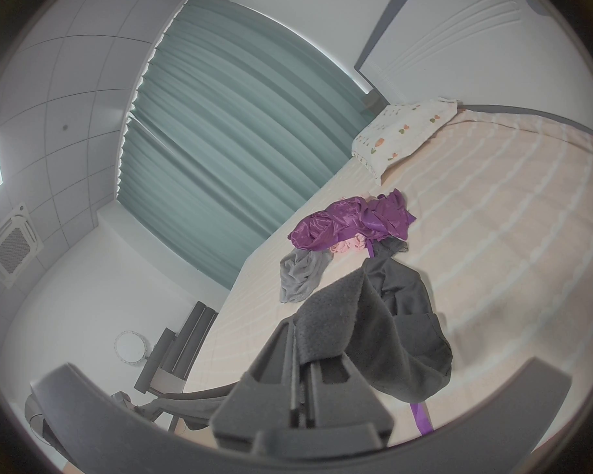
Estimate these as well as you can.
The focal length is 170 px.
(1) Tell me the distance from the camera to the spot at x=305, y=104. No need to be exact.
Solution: 1.21 m.
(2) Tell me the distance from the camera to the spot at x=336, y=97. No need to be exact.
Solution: 1.14 m.
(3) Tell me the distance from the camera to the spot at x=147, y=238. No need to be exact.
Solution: 2.27 m.
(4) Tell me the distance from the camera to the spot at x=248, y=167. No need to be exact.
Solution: 1.58 m.
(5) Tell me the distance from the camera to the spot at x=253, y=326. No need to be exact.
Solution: 0.66 m.
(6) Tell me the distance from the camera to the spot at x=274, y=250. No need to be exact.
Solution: 1.19 m.
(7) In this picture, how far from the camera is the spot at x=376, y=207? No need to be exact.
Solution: 0.45 m.
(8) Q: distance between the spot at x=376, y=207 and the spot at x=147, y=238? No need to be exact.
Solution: 3.30 m.
